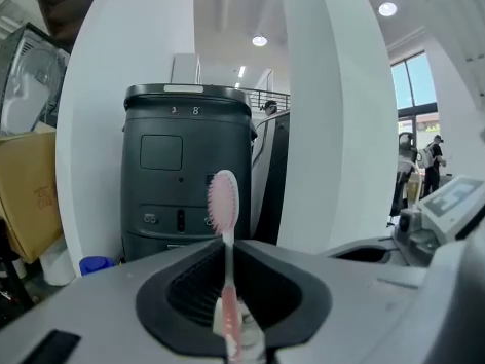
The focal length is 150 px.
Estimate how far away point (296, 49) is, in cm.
40.6
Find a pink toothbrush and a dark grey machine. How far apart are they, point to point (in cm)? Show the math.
Pink toothbrush: at (222, 222), depth: about 8.7 cm
Dark grey machine: at (185, 134), depth: about 52.7 cm
Difference across the image: about 18.9 cm
Depth difference = 52.7 - 8.7 = 44.0 cm
Straight-line distance = sqrt(difference across the image^2 + depth difference^2) = sqrt(18.9^2 + 44.0^2) = 47.9 cm
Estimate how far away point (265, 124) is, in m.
0.916
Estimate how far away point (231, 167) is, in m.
0.564
